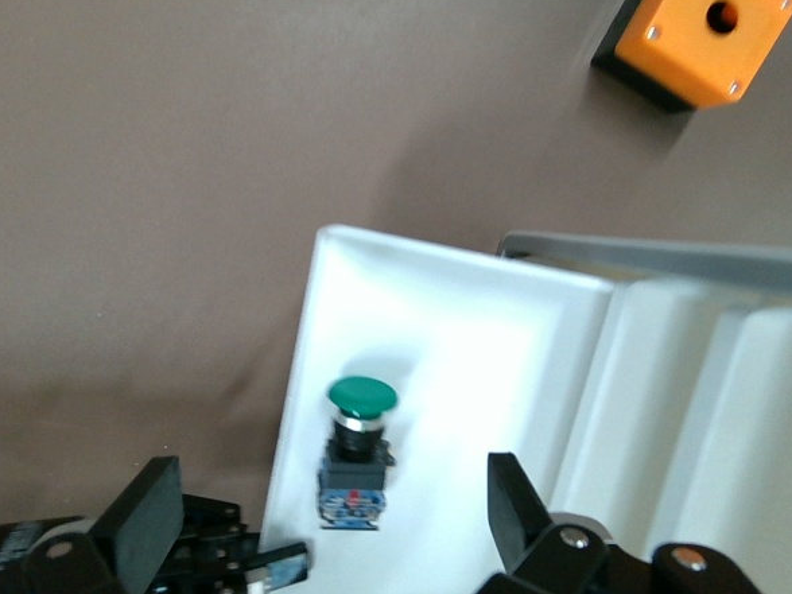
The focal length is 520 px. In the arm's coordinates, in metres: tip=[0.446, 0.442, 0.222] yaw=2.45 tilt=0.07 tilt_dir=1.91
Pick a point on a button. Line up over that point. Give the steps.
Button: pixel (357, 450)
Where the gripper would land: (333, 353)
Offset right in the picture ≈ 0.012 m
Offset up in the picture ≈ -0.047 m
Picture right, in the arm's axes = (cos(yaw), sin(yaw)) = (cos(2.45), sin(2.45)) = (-0.770, 0.638)
Picture up, in the arm's axes = (-sin(yaw), cos(yaw)) = (-0.638, -0.770)
Move = offset right * picture right + offset up * picture up = 0.012 * (-0.770, 0.638) + (-0.047) * (-0.638, -0.770) = (0.021, 0.044) m
Target = tip + move = (0.446, 0.442) + (0.021, 0.044) = (0.467, 0.486) m
Distance to move = sqrt(0.021^2 + 0.044^2) = 0.049 m
Lined up to begin with (within 0.02 m)? 0.049 >= 0.02, so no
